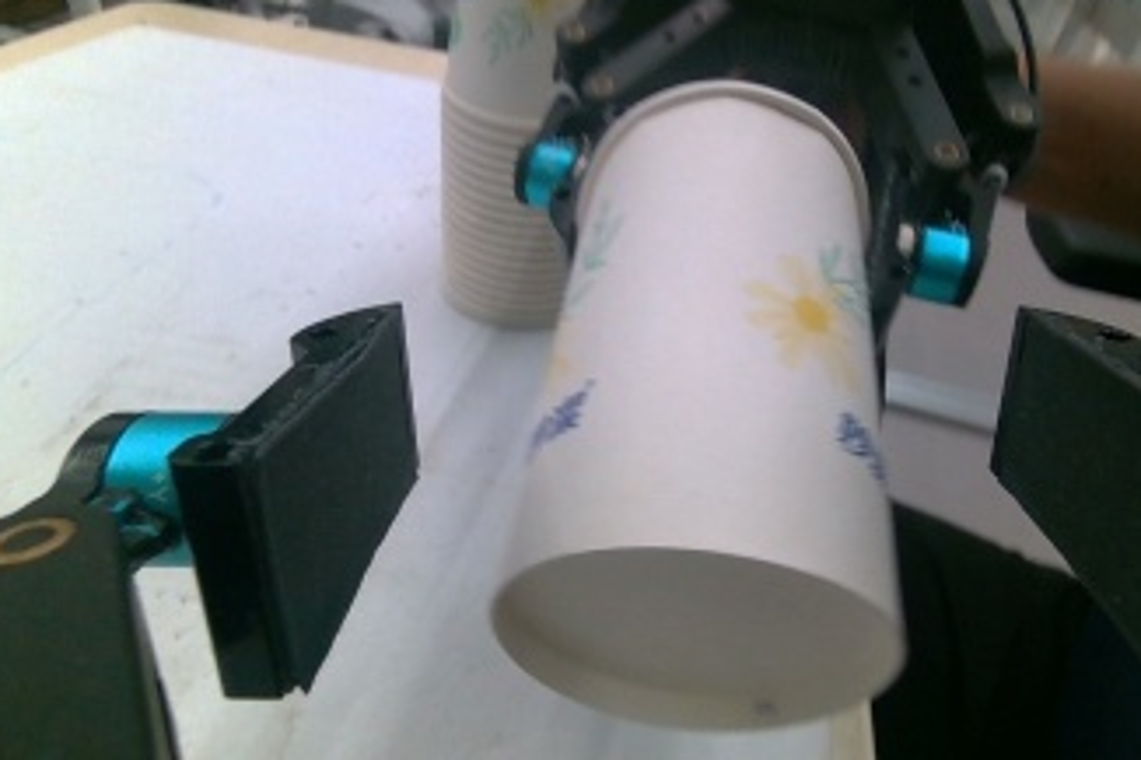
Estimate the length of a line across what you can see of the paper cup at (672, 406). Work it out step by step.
True span ≈ 4.8 cm
Edge pixels: (540, 406), (876, 406)
Span in pixels = 876 - 540 = 336 px
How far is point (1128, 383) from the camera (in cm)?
7.9
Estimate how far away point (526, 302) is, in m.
0.325
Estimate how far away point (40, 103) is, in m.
0.441
